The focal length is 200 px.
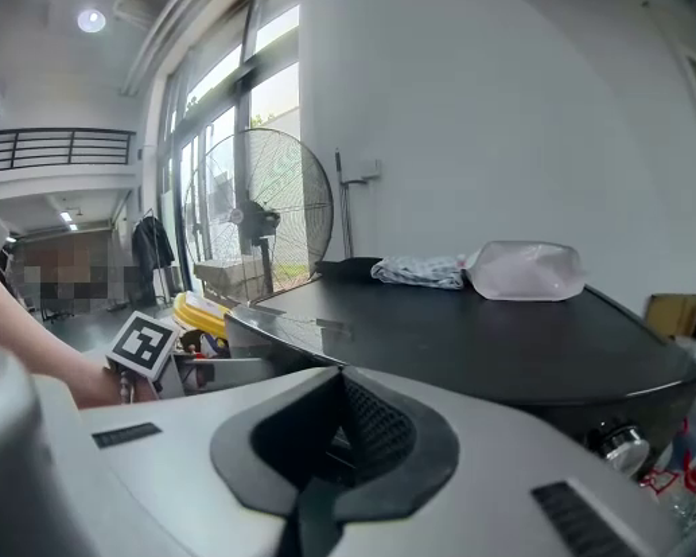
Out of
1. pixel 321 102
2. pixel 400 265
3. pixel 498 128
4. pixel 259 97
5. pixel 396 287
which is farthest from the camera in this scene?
pixel 259 97

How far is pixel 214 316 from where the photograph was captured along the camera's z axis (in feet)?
2.415

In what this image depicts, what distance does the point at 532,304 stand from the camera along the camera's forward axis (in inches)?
9.19

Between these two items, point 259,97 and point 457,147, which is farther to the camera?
point 259,97

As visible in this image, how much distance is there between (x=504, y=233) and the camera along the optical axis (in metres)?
0.675

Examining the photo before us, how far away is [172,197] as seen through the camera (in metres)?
2.376

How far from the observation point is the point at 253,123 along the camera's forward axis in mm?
1532

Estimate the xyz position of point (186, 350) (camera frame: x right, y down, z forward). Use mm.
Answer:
(-800, 368, 826)

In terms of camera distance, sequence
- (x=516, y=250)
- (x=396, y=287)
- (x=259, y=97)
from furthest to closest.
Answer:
(x=259, y=97)
(x=396, y=287)
(x=516, y=250)

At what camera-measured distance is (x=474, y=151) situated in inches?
25.22

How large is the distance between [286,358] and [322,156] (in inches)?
39.94

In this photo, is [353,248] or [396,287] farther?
[353,248]

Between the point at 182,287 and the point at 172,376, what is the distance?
3.936 meters

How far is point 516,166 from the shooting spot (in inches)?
23.00

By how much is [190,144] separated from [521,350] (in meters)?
3.541

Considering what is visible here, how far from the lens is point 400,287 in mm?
382

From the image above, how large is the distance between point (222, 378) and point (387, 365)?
18.0cm

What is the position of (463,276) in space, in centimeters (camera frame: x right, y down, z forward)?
(21.7, -0.2, 35.3)

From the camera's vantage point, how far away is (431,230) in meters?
0.805

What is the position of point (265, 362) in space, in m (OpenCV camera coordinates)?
(-0.101, 0.105, 0.233)

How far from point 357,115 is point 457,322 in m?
1.013

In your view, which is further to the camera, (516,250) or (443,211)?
(443,211)

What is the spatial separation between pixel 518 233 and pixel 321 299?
2.625 ft
